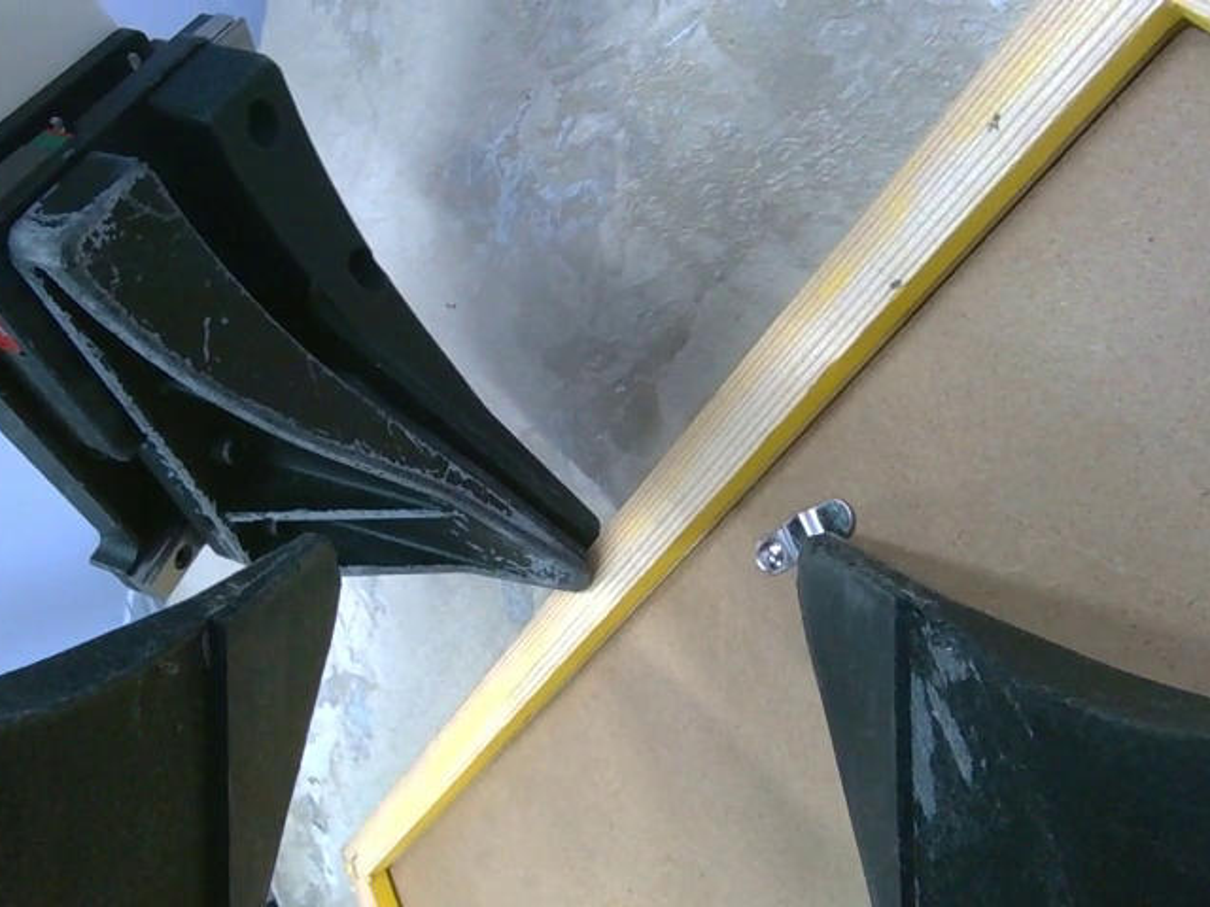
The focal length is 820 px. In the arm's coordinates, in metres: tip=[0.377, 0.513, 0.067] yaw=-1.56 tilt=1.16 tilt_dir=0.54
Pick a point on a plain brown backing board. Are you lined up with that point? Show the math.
Plain brown backing board: at (1088, 448)
Going straight down, the gripper lands at: (691, 541)
Gap right in the picture ≈ 0.070 m
Gap up in the picture ≈ 0.017 m
Picture right, in the arm's axes = (cos(yaw), sin(yaw)) = (cos(-1.56), sin(-1.56)) = (0.011, -1.000)
Picture up, in the arm's axes = (-sin(yaw), cos(yaw)) = (1.000, 0.011)
Move = gap right · picture right + gap up · picture up = 0.070 · (0.011, -1.000) + 0.017 · (1.000, 0.011) = (0.018, -0.070) m
Goal = tip + move = (0.377, 0.513) + (0.018, -0.070) = (0.395, 0.443) m
Distance to move = √(0.018² + (-0.070)²) = 0.072 m
Lined up (within 0.02 m)? 0.072 ≥ 0.02, so no
